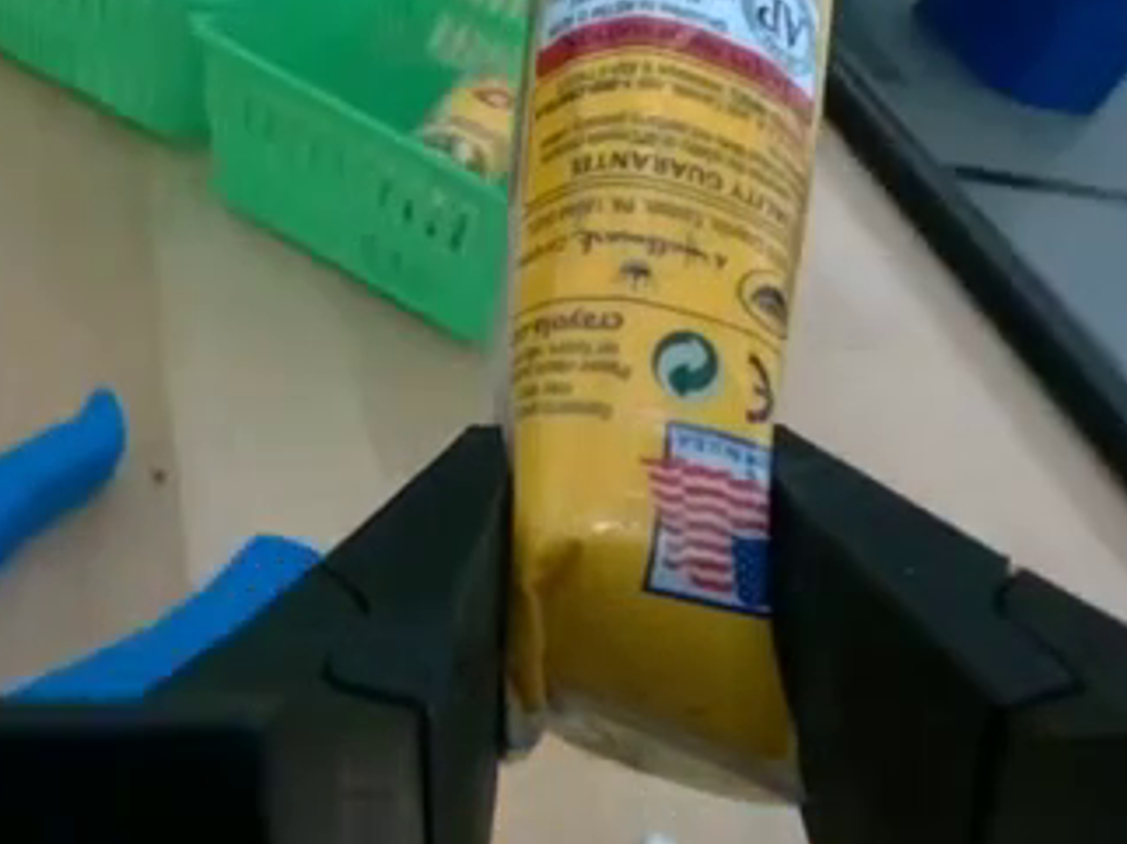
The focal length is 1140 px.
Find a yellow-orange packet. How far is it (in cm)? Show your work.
Location: (663, 323)
Opposite edges: (506, 312), (789, 333)
Span in pixels = √((789 - 506)² + (333 - 312)²) = 284 px
True span ≈ 2.4 cm
Distance from the camera = focal length × true span / span in pixels = 1140 × 2.4 / 284 = 9.6 cm
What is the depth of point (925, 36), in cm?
330.2
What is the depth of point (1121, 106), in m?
3.407
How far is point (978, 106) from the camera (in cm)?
301.0
